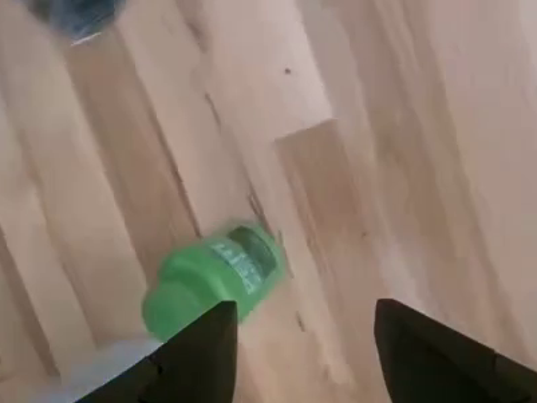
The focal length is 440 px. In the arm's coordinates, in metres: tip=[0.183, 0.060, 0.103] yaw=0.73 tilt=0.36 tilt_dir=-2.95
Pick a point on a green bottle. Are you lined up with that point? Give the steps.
Green bottle: at (213, 275)
Spot straight below the gripper: (363, 240)
Offset right in the image ≈ -0.041 m
Offset up in the image ≈ -0.001 m
Image right, in the arm's axes = (cos(yaw), sin(yaw)) = (cos(0.73), sin(0.73)) = (0.745, 0.667)
Image up, in the arm's axes = (-sin(yaw), cos(yaw)) = (-0.667, 0.745)
Move = offset right × image right + offset up × image up = -0.041 × (0.745, 0.667) + (-0.001) × (-0.667, 0.745) = (-0.030, -0.028) m
New position = tip + move = (0.183, 0.060) + (-0.030, -0.028) = (0.153, 0.032) m
Length of the move = √((-0.030)² + (-0.028)²) = 0.041 m
Lined up (within 0.02 m)? 0.041 ≥ 0.02, so no
